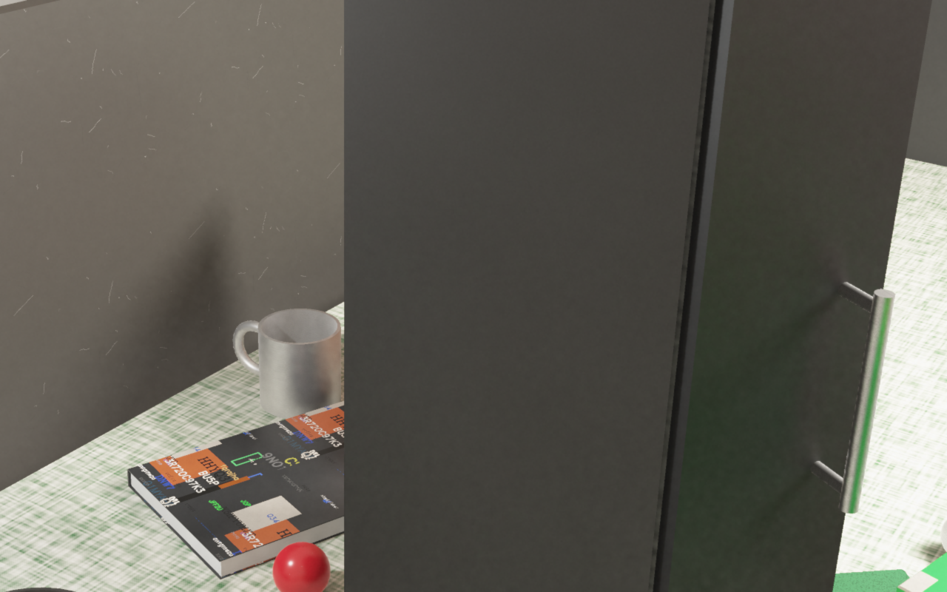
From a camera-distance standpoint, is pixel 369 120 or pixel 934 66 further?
pixel 934 66

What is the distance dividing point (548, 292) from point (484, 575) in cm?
19.4

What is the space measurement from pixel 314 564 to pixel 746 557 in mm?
361

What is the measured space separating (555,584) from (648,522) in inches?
3.08

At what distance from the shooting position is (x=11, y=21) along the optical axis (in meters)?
1.188

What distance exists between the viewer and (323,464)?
1233 millimetres

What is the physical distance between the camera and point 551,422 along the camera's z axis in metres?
0.812

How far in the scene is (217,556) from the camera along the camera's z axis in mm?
1107

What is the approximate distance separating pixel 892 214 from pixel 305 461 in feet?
1.999

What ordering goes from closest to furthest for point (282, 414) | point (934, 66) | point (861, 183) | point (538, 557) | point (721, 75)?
point (721, 75)
point (861, 183)
point (538, 557)
point (282, 414)
point (934, 66)

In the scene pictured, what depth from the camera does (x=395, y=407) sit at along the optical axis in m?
0.855

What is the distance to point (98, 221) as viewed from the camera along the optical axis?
1.330 meters

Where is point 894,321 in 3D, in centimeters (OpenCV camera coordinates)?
(45.1, 2.7, 157.4)

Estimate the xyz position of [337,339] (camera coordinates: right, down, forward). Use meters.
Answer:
(-0.123, 0.039, 1.329)

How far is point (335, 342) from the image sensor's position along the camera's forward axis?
1.326 metres

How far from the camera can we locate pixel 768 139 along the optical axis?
0.722 meters

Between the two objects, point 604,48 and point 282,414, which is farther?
point 282,414
